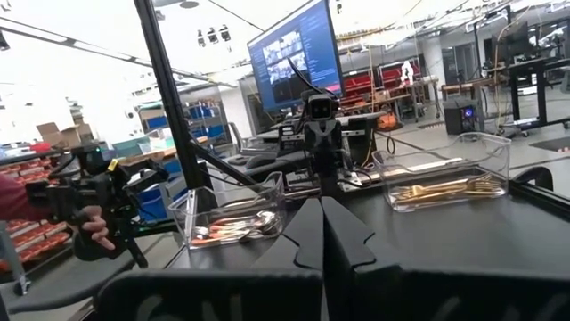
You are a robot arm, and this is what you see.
What's the distance to the surface at <130, 77> from the camera position in m? Number only.

4.79

What's the distance to the surface at <159, 44> from the camera position in m? Number only.

0.72

What's the distance to the surface at <17, 160> from the camera position in m? Number only.

3.44

What's the distance to the surface at <342, 190> from the camera position in m? Number only.

0.79

What's the distance to the surface at <539, 250> from the camera position in m? Number only.

0.42

What's the distance to the surface at <246, 28> from the camera position in m? Number only.

4.93

Is the surface at <119, 130> less than 7 m out from the lens? Yes or no?

yes

